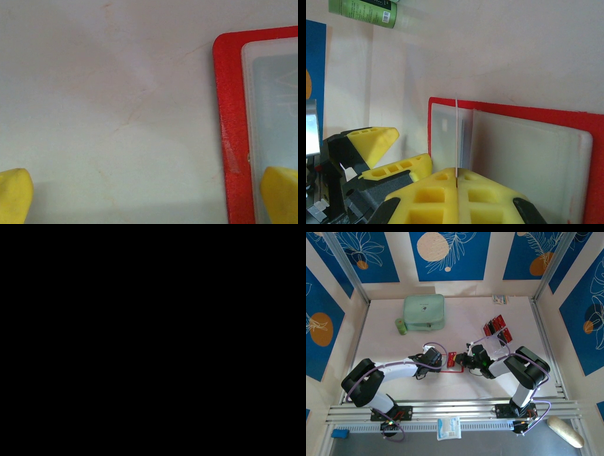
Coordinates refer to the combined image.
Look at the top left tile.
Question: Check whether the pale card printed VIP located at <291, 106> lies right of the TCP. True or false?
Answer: True.

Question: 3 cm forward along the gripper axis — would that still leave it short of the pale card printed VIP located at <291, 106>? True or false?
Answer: False.

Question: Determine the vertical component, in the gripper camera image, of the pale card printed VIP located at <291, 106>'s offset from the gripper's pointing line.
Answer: Up 2.4 cm.

